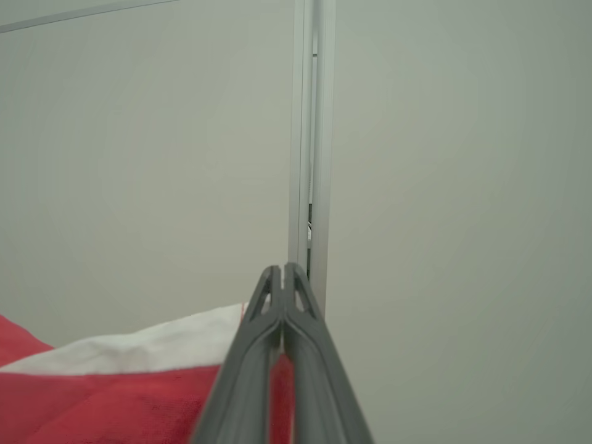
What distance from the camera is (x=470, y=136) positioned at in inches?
20.77

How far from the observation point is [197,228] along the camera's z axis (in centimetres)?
61.2

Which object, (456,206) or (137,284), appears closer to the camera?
(456,206)

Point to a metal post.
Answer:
(311,124)

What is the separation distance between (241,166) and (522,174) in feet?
1.585

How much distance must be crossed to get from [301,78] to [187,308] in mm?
496

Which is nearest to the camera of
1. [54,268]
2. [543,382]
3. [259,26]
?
[543,382]

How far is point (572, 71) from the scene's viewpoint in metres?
0.495

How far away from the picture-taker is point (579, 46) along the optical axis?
0.496m

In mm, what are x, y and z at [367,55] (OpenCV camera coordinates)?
(124, -293, 563)

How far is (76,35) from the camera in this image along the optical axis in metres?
0.653

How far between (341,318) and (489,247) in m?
0.276

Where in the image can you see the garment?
(70, 394)

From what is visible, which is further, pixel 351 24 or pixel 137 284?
pixel 137 284

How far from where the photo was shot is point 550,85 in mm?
504

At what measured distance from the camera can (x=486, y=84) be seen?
52.3 cm

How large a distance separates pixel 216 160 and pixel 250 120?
10.2 cm

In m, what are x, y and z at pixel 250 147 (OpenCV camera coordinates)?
(-0.090, -0.143, 0.595)

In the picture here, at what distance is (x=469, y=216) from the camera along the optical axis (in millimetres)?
525
